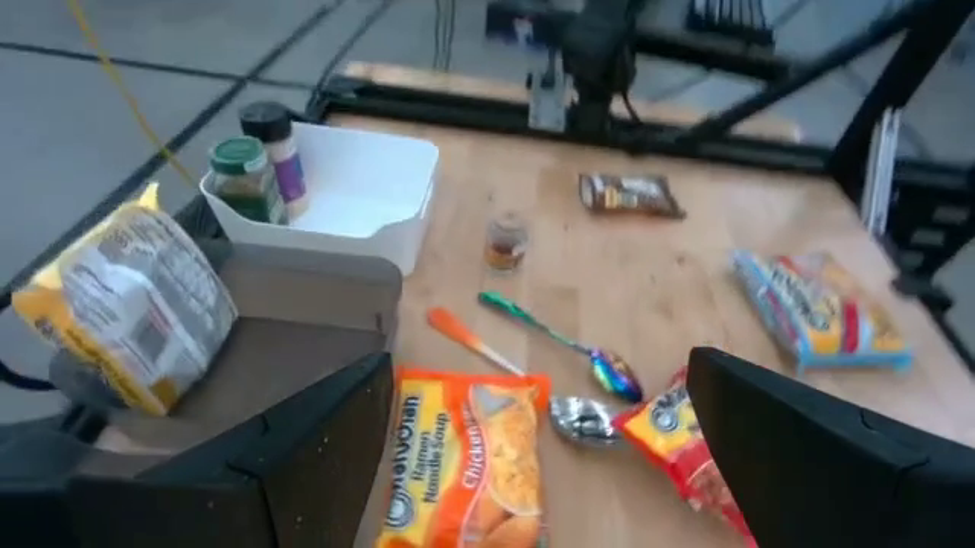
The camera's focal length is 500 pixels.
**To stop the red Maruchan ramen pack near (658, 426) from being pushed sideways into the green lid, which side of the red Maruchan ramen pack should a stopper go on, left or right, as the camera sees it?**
left

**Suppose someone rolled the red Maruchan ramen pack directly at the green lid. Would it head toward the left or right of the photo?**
left

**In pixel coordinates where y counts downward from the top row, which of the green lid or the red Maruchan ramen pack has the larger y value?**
the red Maruchan ramen pack

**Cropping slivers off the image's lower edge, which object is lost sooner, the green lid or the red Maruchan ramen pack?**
the red Maruchan ramen pack

